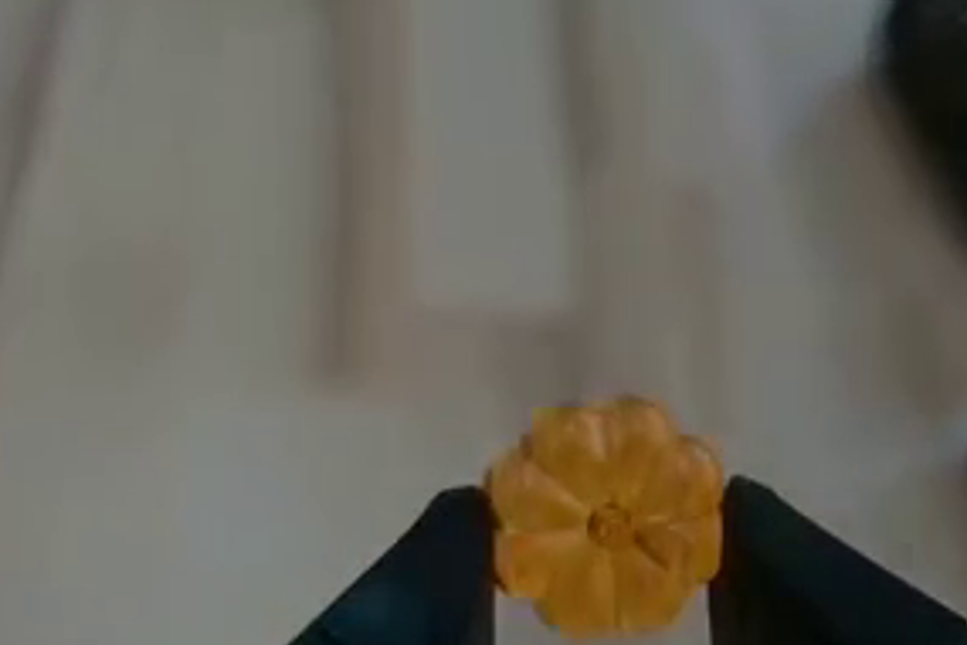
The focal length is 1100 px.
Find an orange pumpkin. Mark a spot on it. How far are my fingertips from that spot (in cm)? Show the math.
Where the fingertips would meet: pixel (596, 530), depth ≈ 10.9 cm
Orange pumpkin: pixel (602, 490), depth ≈ 9.9 cm
Ahead = object depth - fingertip depth = 9.9 - 10.9 = -1.0 cm
Right of the fingertips ≈ 0.0 cm
Down from the fingertips ≈ -0.5 cm
Straight-line distance = √(ahead² + right² + down²) = √((-1.0)² + 0.0² + (-0.5)²) = 1.1 cm
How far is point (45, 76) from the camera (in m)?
0.282
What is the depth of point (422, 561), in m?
0.087
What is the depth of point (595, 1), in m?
0.347
